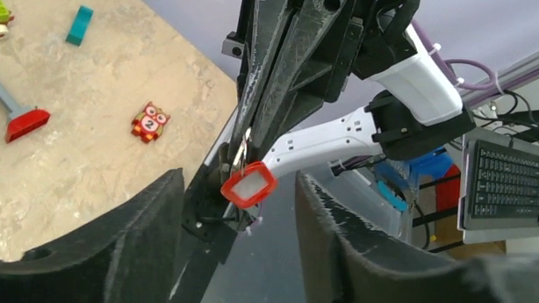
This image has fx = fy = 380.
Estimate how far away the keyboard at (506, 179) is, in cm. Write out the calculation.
True size ≈ 13.3 cm
Opposite edges: (499, 217), (513, 148)
Size in the image = √((513 − 499)² + (217 − 148)²) = 70 px
Depth = focal length × true size ÷ size in the image = 380 × 13.3 ÷ 70 = 72.2 cm
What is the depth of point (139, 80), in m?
0.73
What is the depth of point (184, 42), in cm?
84.9
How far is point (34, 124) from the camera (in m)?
0.55
